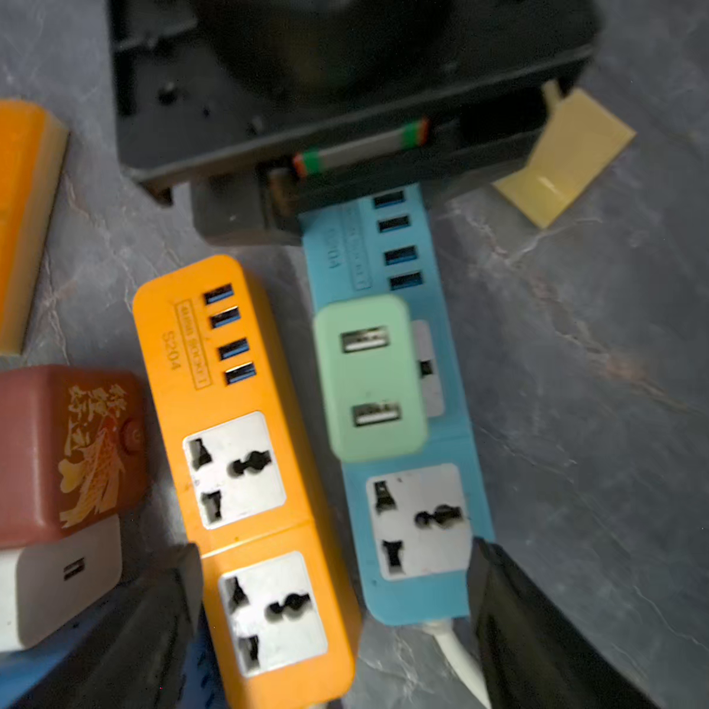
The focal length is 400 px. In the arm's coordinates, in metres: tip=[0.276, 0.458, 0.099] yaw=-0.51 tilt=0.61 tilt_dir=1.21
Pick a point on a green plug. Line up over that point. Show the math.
Green plug: at (365, 341)
Where the gripper would land: (343, 521)
Offset right in the image ≈ 0.008 m
Offset up in the image ≈ 0.053 m
Image right, in the arm's axes = (cos(yaw), sin(yaw)) = (cos(-0.51), sin(-0.51)) = (0.873, -0.488)
Image up, in the arm's axes = (-sin(yaw), cos(yaw)) = (0.488, 0.873)
Move = offset right × image right + offset up × image up = 0.008 × (0.873, -0.488) + 0.053 × (0.488, 0.873) = (0.033, 0.042) m
Goal = tip + move = (0.276, 0.458) + (0.033, 0.042) = (0.309, 0.500) m
Distance to move = √(0.033² + 0.042²) = 0.053 m
Lined up already (within 0.02 m)? 0.053 ≥ 0.02, so no
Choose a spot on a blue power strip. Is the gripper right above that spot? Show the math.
Blue power strip: at (369, 247)
Where the gripper would land: (343, 521)
Offset right in the image ≈ 0.010 m
Offset up in the image ≈ 0.091 m
Image right, in the arm's axes = (cos(yaw), sin(yaw)) = (cos(-0.51), sin(-0.51)) = (0.873, -0.488)
Image up, in the arm's axes = (-sin(yaw), cos(yaw)) = (0.488, 0.873)
Move = offset right × image right + offset up × image up = 0.010 × (0.873, -0.488) + 0.091 × (0.488, 0.873) = (0.053, 0.075) m
Goal = tip + move = (0.276, 0.458) + (0.053, 0.075) = (0.329, 0.533) m
Distance to move = √(0.053² + 0.075²) = 0.092 m
Lined up (within 0.02 m)? 0.092 ≥ 0.02, so no
